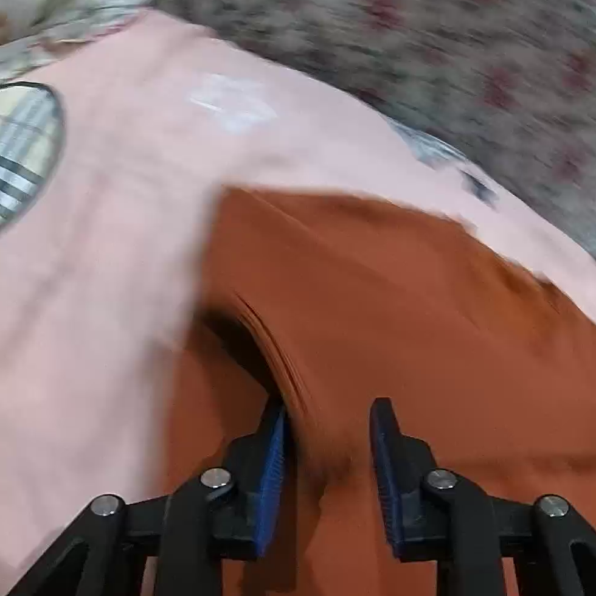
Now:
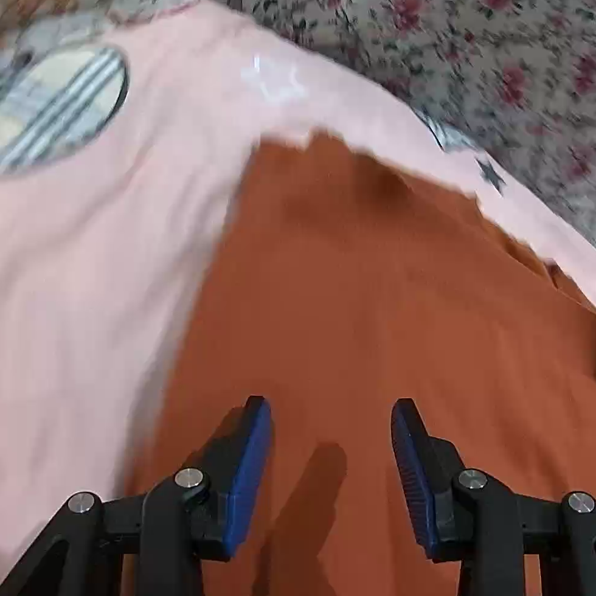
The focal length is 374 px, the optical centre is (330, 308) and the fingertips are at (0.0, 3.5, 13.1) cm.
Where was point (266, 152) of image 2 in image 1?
[229, 197]
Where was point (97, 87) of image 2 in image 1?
[30, 138]
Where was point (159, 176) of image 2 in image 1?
[107, 247]
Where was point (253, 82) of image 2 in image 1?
[208, 110]
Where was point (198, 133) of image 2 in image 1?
[146, 183]
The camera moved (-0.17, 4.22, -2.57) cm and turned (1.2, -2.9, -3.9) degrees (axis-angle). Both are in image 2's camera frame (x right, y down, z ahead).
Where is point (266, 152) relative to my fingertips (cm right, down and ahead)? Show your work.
Match in image 1: (229, 197)
Lens distortion: too large to triangulate
Depth by eye ≈ 21.5 cm
Right of the camera ≈ -4.0 cm
Down from the camera ≈ -9.7 cm
Offset = (right, down, depth) - fingertips = (-4.0, -9.7, 21.5) - (0.0, 3.5, 13.1) = (-4.0, -13.2, 8.4) cm
Between the fingers? no
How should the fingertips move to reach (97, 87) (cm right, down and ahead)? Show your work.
Match in image 1: (30, 138)
Lens distortion: too large to triangulate
Depth by eye ≈ 18.0 cm
Right of the camera ≈ -15.5 cm
Down from the camera ≈ -14.7 cm
Offset = (right, down, depth) - fingertips = (-15.5, -14.7, 18.0) - (0.0, 3.5, 13.1) = (-15.5, -18.2, 4.9) cm
Between the fingers? no
